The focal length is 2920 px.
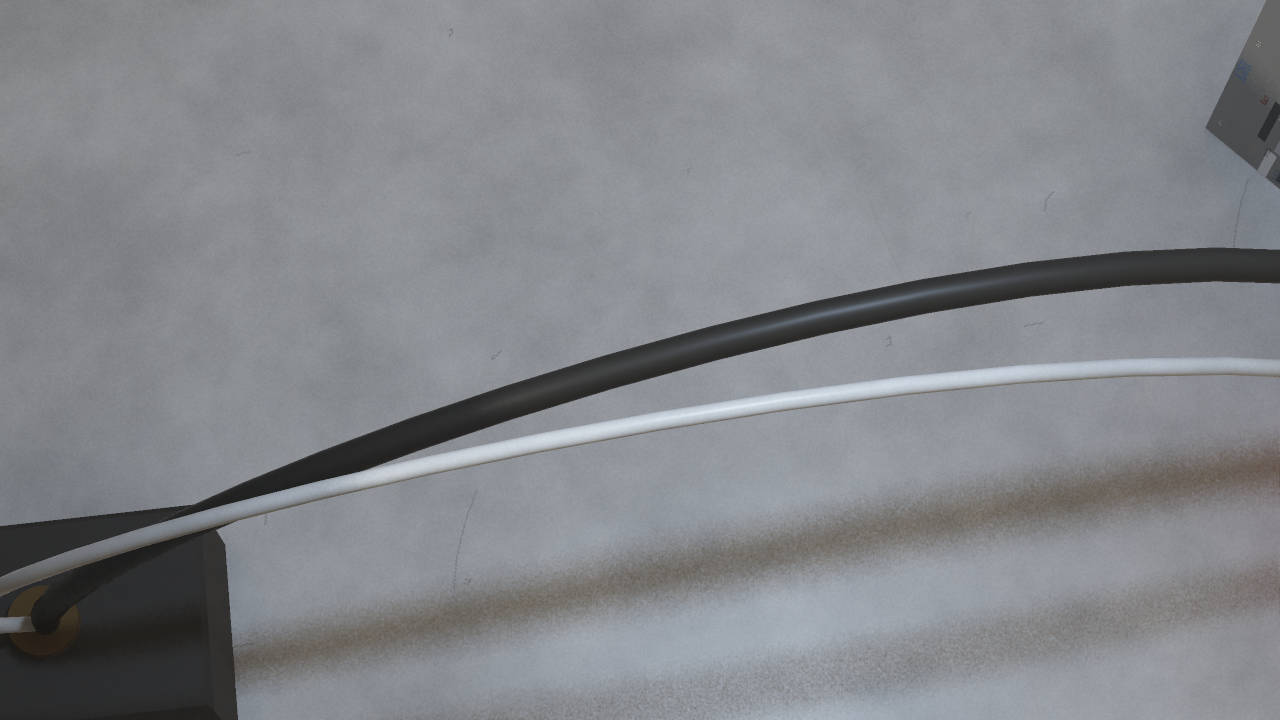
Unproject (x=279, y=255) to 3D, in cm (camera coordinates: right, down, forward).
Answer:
(-13.2, -3.8, 106.7)

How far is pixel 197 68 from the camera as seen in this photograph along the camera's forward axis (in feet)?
3.574

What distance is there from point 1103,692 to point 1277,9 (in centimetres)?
24.3

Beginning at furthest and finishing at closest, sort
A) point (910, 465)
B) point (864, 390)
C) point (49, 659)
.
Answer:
point (910, 465) → point (49, 659) → point (864, 390)

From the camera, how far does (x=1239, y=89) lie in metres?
1.033

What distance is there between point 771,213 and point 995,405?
0.108 metres

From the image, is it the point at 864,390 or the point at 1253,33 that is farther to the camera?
the point at 1253,33

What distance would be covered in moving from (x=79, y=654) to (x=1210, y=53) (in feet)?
1.533

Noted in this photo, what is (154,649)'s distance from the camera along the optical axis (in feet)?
3.153

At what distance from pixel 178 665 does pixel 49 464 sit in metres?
0.122

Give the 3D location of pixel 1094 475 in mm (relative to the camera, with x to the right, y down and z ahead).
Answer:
(162, 41, 1040)

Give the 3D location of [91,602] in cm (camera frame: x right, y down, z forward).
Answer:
(-18.1, 8.0, 96.6)

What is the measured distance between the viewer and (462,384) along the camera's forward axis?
105.2cm

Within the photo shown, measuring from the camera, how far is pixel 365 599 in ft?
3.378

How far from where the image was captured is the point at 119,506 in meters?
1.040

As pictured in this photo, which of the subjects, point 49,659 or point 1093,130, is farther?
point 1093,130

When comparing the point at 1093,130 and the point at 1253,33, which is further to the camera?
the point at 1093,130

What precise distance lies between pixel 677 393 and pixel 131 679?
223 mm

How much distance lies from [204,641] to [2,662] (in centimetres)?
6.7

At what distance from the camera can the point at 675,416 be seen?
758 mm

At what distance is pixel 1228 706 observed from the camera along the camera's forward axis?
1.016 metres

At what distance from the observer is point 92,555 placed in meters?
0.803

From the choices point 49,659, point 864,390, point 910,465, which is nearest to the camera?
point 864,390
